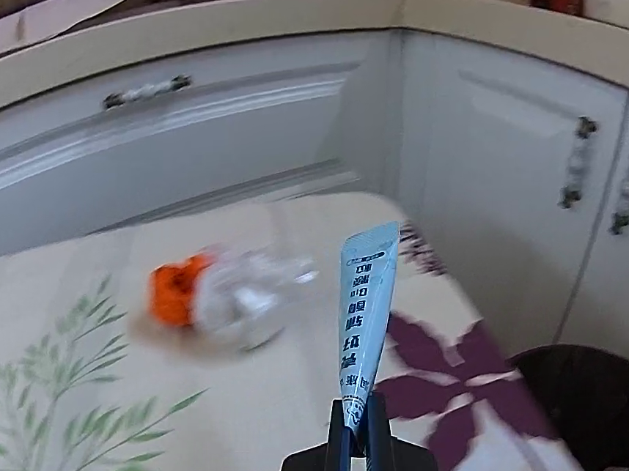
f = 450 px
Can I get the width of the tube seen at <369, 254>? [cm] 1.4 cm.
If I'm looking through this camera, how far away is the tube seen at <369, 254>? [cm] 15.2 cm.
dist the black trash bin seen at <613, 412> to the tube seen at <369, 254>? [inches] 19.2 in.
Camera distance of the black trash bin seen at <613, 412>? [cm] 48.8 cm.
